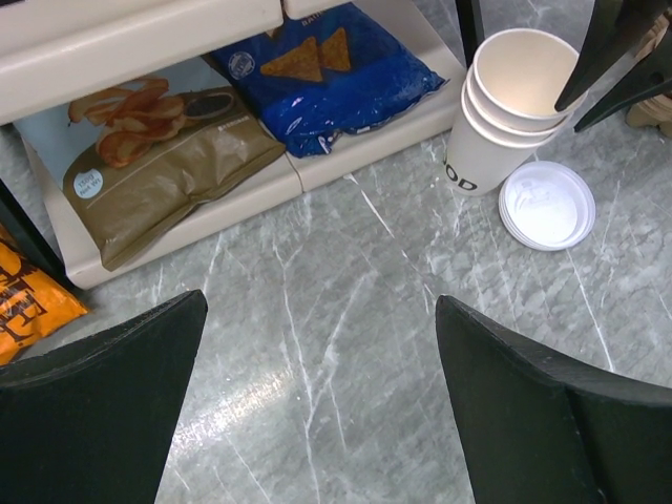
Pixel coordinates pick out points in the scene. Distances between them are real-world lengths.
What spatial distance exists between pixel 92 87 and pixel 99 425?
0.20 m

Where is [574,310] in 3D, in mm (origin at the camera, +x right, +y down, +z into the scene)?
(233, 54, 395)

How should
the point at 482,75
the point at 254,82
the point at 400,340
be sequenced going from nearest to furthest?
the point at 482,75 < the point at 400,340 < the point at 254,82

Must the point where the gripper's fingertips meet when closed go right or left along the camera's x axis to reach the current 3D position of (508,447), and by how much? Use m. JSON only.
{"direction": "right", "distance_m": 0.043}

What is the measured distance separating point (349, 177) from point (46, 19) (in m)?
0.29

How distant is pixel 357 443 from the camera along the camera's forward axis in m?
0.35

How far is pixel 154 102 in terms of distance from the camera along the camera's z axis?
38.2cm

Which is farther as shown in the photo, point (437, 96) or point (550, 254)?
point (437, 96)

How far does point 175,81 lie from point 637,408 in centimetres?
44.0

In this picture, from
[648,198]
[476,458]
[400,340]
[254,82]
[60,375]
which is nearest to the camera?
[60,375]

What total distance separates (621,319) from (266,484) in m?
0.36

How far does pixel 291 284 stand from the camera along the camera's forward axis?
39.7 centimetres

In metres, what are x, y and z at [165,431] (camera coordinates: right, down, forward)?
(-0.049, 0.051, 0.118)

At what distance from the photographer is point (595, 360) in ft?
1.24

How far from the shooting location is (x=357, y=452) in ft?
1.14

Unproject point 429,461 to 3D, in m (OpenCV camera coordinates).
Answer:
(0.081, 0.175, 0.346)

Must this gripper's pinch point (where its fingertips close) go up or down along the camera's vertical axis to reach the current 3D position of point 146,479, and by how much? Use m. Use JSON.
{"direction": "down", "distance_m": 0.041}

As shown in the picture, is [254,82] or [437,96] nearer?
[254,82]

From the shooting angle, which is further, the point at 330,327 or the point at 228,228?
the point at 228,228

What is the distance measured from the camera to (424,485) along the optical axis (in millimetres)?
339

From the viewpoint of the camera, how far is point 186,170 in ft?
1.22

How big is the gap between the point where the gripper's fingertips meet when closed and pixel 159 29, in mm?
172

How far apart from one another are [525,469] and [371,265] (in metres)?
0.33

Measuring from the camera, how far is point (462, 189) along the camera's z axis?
1.396ft

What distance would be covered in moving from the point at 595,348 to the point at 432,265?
170 mm

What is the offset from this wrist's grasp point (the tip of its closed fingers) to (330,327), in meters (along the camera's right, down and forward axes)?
(0.002, 0.050, 0.234)

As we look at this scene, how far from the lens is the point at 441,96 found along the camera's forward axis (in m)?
0.44
